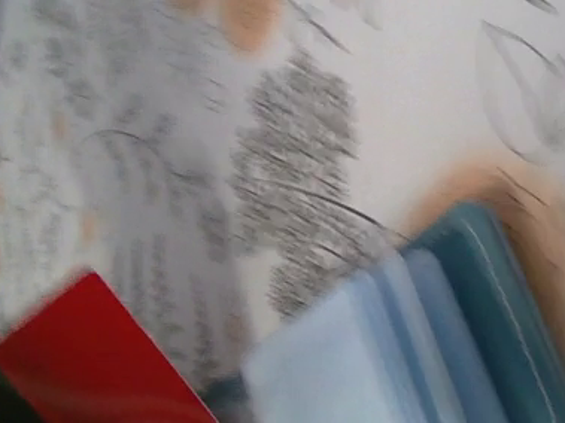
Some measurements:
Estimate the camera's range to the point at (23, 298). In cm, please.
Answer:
39.1 cm
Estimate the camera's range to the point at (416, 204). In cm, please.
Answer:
12.7 cm
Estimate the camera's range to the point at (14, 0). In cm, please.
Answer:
38.6 cm
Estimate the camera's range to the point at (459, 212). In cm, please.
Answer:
10.8 cm
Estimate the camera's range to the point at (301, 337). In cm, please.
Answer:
13.2 cm
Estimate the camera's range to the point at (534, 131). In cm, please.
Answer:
10.3 cm
